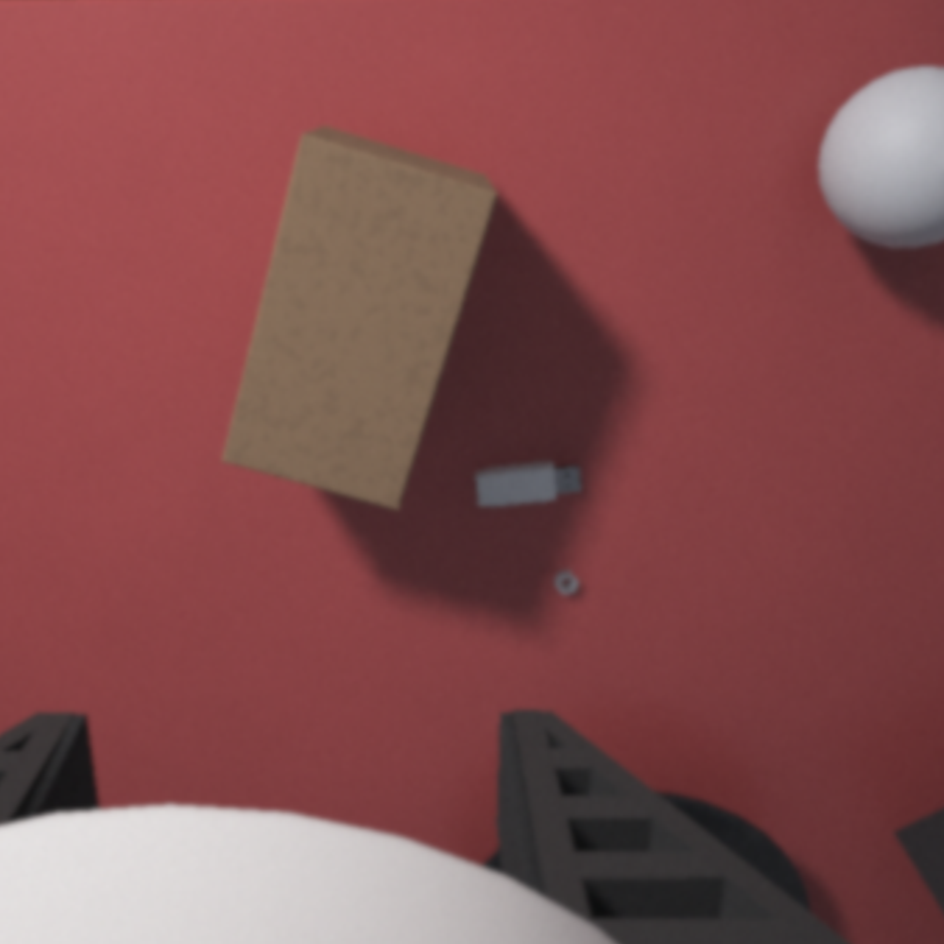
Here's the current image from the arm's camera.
[request] Where is the ball vertically relative to where my hand is pointing, in the wrist camera image?
[reply] Up 5 centimetres
[request] What's the image-vertical offset of the spot at pixel (188, 82) from the gripper's line in the wrist camera?
[reply] Up 8 centimetres
[request] How far are the gripper fingertips from the plug?
[reply] 35 centimetres
